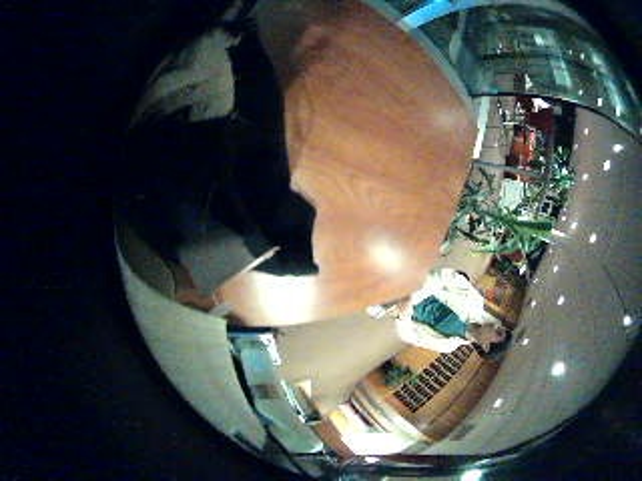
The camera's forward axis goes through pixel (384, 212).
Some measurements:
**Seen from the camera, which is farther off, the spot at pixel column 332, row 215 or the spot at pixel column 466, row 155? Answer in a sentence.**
Comparing the spot at pixel column 332, row 215 with the spot at pixel column 466, row 155, the object at greater depth is the spot at pixel column 466, row 155.

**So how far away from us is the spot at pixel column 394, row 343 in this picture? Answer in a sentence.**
As far as I can tell, the spot at pixel column 394, row 343 is 103.2 inches from the camera.

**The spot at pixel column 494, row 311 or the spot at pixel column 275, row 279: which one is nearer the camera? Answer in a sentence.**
Measured from the camera, the closer of the spot at pixel column 494, row 311 and the spot at pixel column 275, row 279 is the spot at pixel column 275, row 279.

